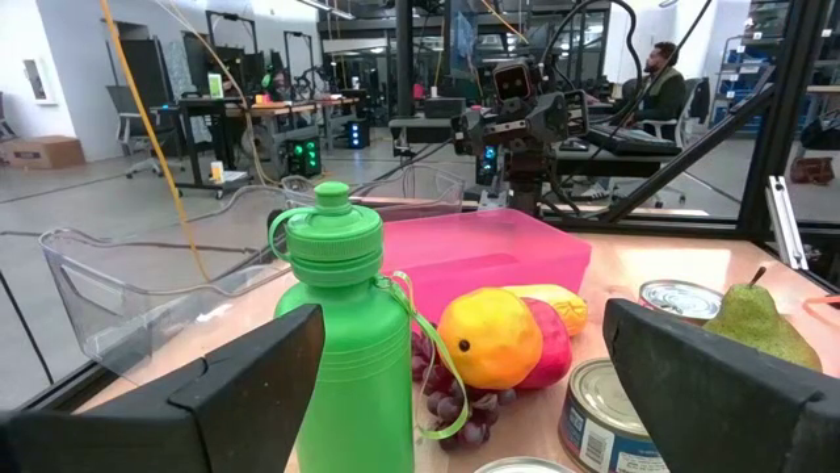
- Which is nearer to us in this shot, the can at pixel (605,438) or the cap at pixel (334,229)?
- The cap
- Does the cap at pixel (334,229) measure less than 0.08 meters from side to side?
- Yep
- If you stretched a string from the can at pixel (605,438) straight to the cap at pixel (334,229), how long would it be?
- 20.8 centimeters
